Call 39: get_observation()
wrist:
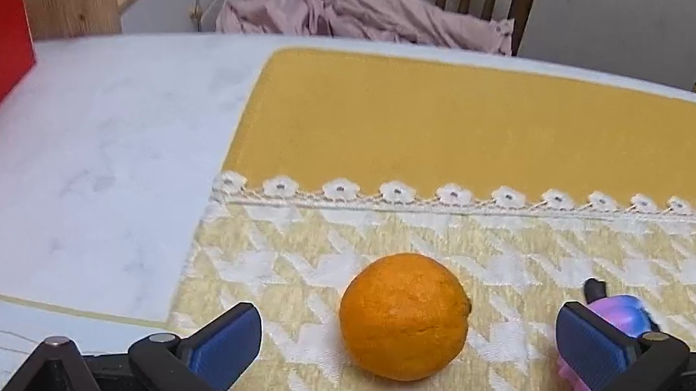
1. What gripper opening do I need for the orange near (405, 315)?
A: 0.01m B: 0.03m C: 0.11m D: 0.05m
D
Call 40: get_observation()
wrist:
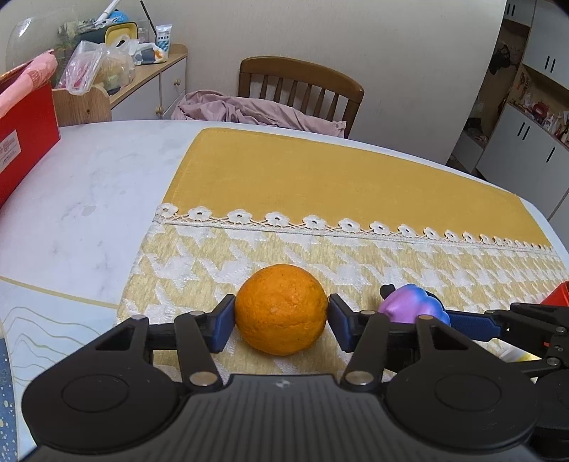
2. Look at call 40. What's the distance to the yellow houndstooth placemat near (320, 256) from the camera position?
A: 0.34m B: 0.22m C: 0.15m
B
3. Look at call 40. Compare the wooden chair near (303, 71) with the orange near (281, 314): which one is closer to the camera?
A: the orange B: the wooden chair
A
